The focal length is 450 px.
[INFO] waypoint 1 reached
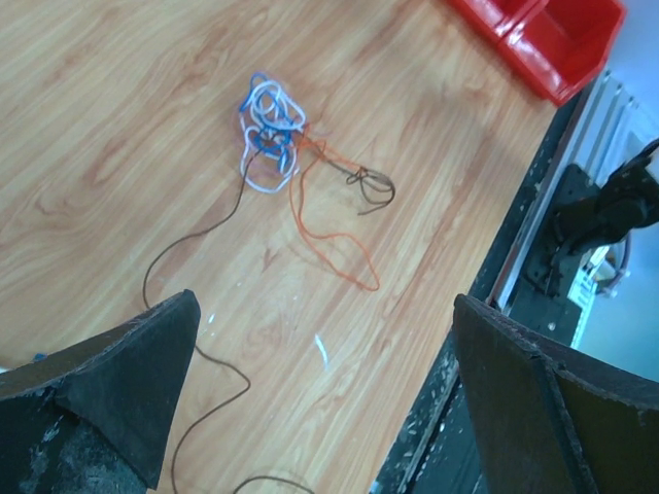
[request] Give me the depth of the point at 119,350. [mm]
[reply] 93
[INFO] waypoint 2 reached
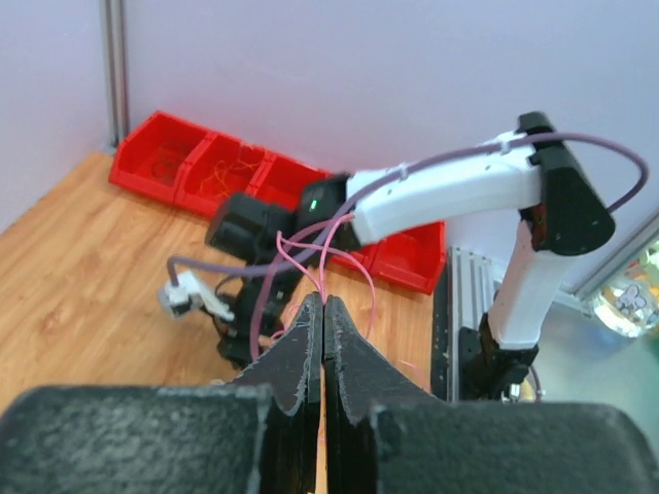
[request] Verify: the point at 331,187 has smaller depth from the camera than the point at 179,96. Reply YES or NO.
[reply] YES
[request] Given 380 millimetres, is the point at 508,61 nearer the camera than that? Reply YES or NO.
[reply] NO
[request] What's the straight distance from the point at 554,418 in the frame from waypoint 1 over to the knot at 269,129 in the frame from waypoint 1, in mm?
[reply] 375
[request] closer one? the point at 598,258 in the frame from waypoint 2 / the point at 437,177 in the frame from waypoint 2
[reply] point at 437,177 in the frame from waypoint 2
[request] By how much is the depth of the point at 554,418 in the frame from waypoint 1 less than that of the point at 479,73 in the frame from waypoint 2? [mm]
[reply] 624
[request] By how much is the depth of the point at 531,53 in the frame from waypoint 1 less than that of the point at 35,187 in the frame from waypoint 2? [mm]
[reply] 146
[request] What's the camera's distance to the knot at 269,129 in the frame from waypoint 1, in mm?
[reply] 416
